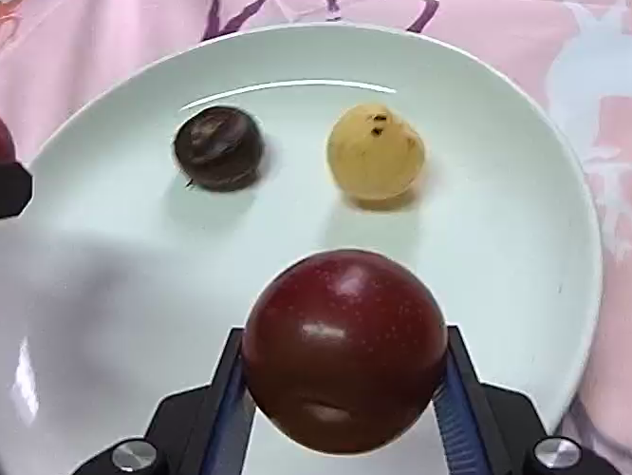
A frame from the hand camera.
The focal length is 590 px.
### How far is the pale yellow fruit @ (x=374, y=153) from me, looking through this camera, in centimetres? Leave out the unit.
22.2

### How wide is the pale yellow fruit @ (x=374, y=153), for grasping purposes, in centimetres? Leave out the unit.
3.8

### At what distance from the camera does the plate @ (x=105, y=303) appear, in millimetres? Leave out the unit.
232

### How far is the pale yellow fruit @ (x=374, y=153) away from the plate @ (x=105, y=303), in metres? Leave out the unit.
0.130

